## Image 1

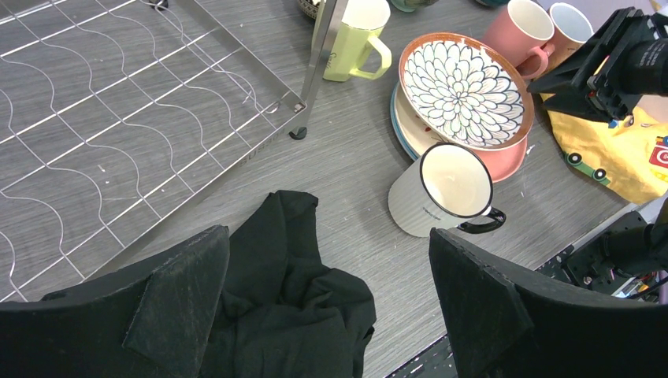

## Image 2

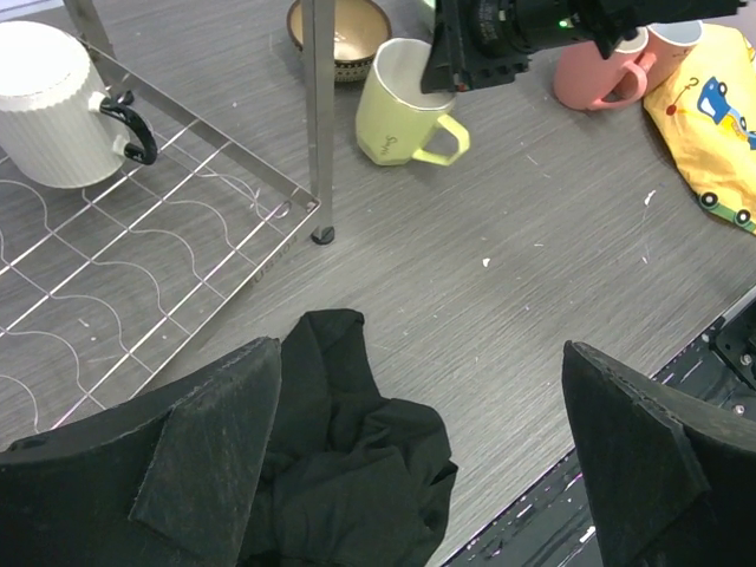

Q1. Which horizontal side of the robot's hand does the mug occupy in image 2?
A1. left

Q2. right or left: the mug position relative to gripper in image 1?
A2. right

